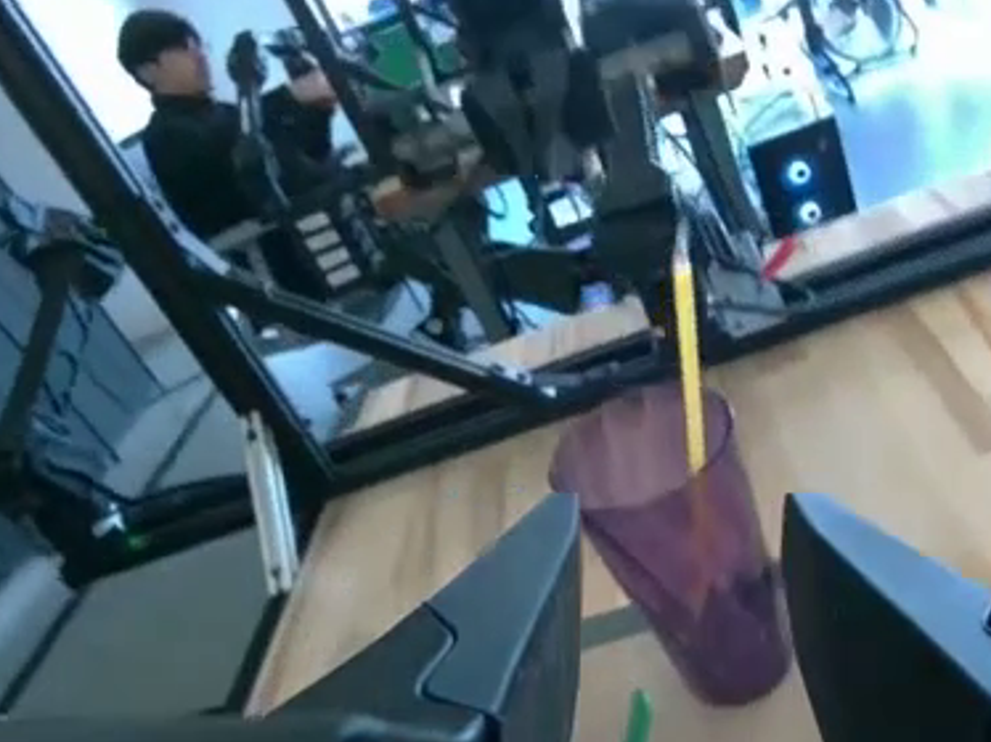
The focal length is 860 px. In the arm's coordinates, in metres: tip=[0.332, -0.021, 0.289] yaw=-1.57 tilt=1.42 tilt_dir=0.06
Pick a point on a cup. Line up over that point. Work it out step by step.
Cup: pixel (677, 544)
Spot straight below the gripper: below the picture
Gap right in the picture ≈ -0.055 m
Gap up in the picture ≈ 0.209 m
Picture right, in the arm's axes = (cos(yaw), sin(yaw)) = (cos(-1.57), sin(-1.57)) = (0.001, -1.000)
Picture up, in the arm's axes = (-sin(yaw), cos(yaw)) = (1.000, 0.001)
Move = gap right × picture right + gap up × picture up = -0.055 × (0.001, -1.000) + 0.209 × (1.000, 0.001) = (0.209, 0.055) m
Goal = tip + move = (0.332, -0.021) + (0.209, 0.055) = (0.541, 0.034) m
Distance to move = √(0.209² + 0.055²) = 0.216 m
Lined up already (within 0.02 m)? 0.216 ≥ 0.02, so no
